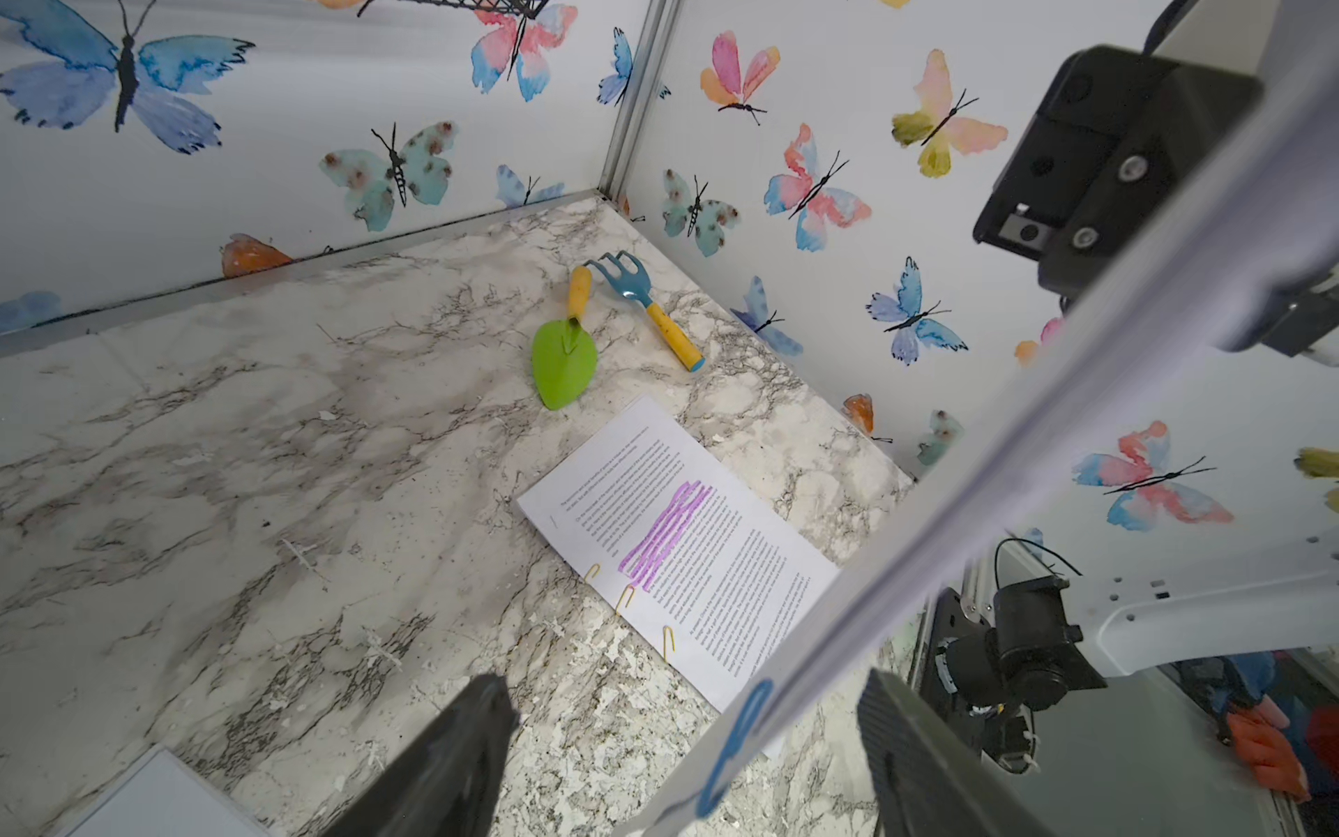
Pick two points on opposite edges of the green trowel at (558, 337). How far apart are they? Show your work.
Real size ≈ 6.1 cm
Opposite edges: (534, 337), (591, 337)
Apparent size = 591 - 534 = 57 px
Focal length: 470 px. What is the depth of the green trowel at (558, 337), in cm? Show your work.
Depth = focal length · real size / apparent size = 470 · 6.1 / 57 = 50.3 cm
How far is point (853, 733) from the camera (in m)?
0.433
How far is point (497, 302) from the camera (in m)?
0.544
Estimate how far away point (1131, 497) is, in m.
0.624
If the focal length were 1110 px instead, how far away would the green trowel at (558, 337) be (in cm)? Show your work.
Depth = focal length · real size / apparent size = 1110 · 6.1 / 57 = 118.8 cm
